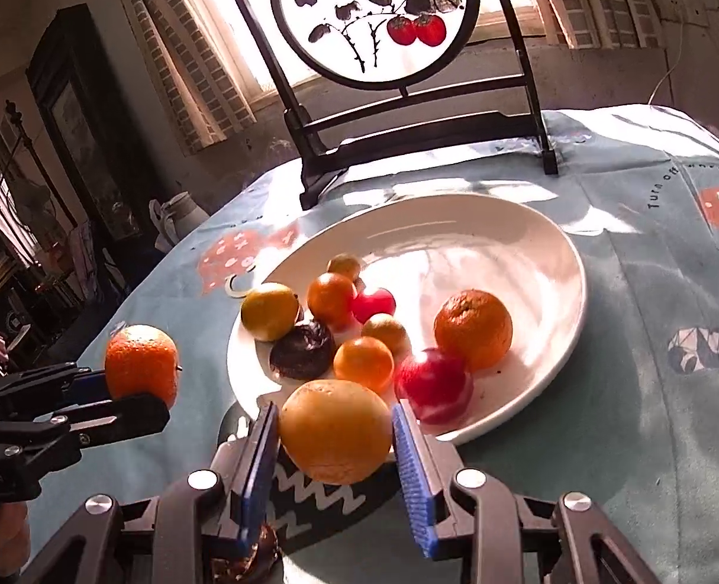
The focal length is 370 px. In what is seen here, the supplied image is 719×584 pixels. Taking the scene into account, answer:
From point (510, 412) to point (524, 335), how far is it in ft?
0.248

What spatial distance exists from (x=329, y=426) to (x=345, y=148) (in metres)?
0.497

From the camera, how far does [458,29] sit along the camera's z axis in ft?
1.129

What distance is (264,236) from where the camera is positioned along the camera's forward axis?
0.477m

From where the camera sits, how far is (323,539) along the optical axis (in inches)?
6.16

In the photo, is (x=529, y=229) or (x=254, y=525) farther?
(x=529, y=229)

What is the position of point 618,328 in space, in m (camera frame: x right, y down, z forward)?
(0.163, 0.019, 0.185)

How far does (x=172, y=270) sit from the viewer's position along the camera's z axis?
49.4cm

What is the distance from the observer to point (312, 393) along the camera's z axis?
0.365ft

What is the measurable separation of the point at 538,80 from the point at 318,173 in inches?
30.11

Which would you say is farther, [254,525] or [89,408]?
[89,408]

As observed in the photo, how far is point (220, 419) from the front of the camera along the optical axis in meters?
0.247

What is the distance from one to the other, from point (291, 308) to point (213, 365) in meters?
0.116

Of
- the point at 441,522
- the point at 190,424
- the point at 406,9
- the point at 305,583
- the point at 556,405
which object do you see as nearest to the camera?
the point at 441,522

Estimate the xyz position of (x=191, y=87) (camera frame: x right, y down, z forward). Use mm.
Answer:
(-571, -729, 1033)

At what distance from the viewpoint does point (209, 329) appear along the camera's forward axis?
351 millimetres

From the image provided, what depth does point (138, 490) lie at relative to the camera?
0.213m

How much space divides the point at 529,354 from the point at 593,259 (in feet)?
0.366

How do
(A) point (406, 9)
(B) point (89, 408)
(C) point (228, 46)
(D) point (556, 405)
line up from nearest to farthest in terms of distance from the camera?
(B) point (89, 408) → (D) point (556, 405) → (A) point (406, 9) → (C) point (228, 46)

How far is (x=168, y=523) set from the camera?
0.055 m

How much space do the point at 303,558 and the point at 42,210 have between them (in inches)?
103.05

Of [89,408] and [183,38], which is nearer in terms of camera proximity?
[89,408]

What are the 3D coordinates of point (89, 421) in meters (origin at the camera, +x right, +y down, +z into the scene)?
(-0.110, 0.051, 0.112)
